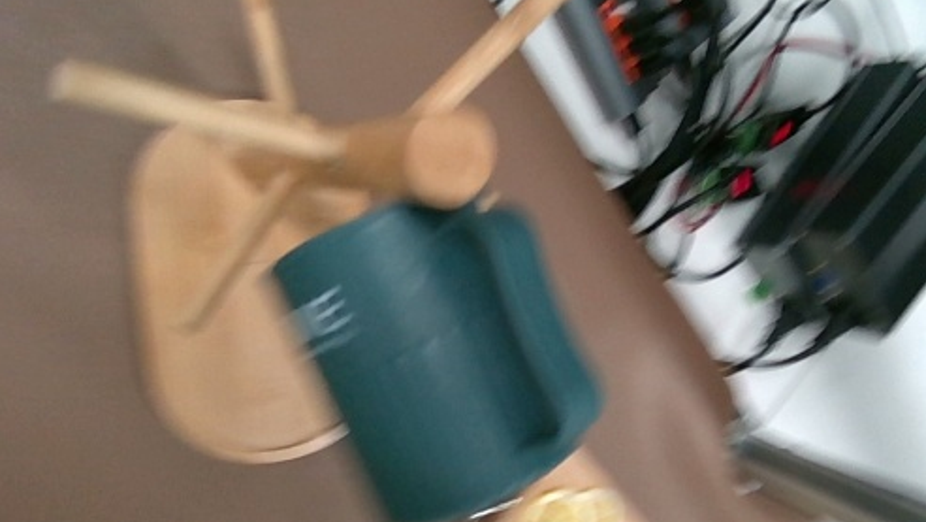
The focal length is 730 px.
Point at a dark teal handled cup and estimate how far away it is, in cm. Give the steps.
Pixel: (454, 372)
Edges: (382, 207), (510, 496)
Size in pixels = √((510 - 382)² + (496 - 207)²) = 316 px
True size ≈ 9.7 cm
Depth = focal length × true size / size in pixels = 730 × 9.7 / 316 = 22.4 cm
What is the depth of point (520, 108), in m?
0.514
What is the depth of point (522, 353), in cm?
21.5
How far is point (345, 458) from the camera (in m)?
0.499
